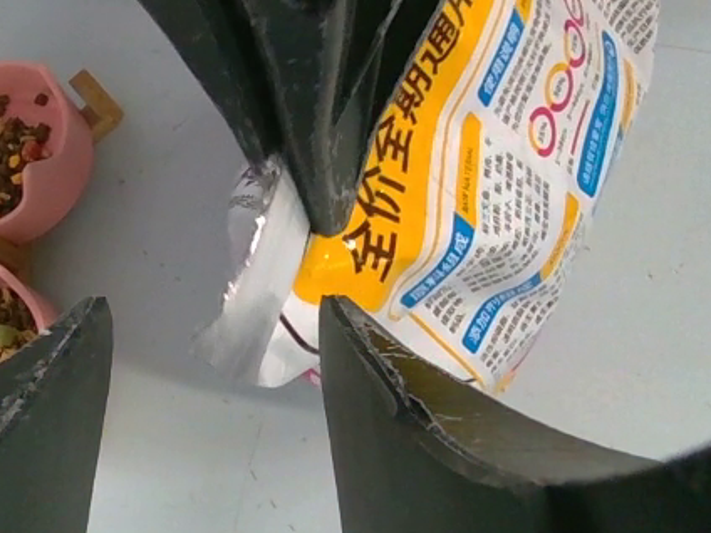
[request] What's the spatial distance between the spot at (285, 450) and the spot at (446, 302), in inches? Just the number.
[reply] 7.9
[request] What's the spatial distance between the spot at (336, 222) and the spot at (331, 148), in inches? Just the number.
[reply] 0.9
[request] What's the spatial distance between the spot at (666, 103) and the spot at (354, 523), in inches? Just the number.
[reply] 15.9
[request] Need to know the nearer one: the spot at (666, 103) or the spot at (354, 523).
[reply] spot at (354, 523)
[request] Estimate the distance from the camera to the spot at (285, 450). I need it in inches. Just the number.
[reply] 16.4
